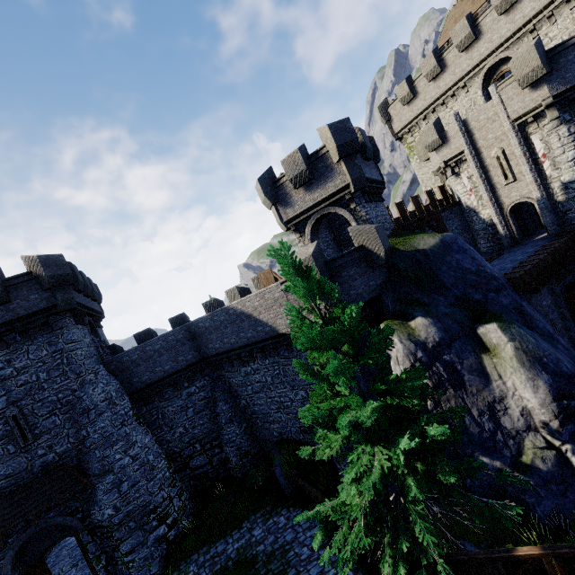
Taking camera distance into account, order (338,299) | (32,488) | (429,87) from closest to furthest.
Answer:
1. (338,299)
2. (32,488)
3. (429,87)

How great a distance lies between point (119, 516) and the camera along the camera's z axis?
49.1 feet

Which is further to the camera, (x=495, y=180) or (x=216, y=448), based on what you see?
(x=495, y=180)

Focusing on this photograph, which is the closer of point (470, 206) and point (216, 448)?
point (216, 448)

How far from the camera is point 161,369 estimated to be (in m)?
18.8

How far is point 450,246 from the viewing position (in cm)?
1491

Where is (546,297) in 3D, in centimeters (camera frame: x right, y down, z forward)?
(1458, 58, 1617)

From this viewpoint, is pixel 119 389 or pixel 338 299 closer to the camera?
pixel 338 299

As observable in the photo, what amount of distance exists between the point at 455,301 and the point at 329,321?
7.59m

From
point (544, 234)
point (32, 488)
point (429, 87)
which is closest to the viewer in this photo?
point (32, 488)

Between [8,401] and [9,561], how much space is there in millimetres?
7435

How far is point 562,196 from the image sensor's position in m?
19.2

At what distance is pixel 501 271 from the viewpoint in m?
17.4

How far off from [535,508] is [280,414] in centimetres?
1190

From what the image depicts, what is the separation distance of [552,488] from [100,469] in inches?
780

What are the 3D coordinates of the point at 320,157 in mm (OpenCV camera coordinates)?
(1845, -7303, 16172)

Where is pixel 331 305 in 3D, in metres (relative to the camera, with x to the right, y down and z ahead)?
(1.38, 0.57, 8.94)

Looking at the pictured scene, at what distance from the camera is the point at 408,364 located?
1198 centimetres

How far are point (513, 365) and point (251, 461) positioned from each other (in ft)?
51.4

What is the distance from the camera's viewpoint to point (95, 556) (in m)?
14.9

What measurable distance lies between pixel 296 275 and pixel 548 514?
1149 centimetres

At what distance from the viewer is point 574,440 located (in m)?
9.88

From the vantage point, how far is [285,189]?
17766 millimetres
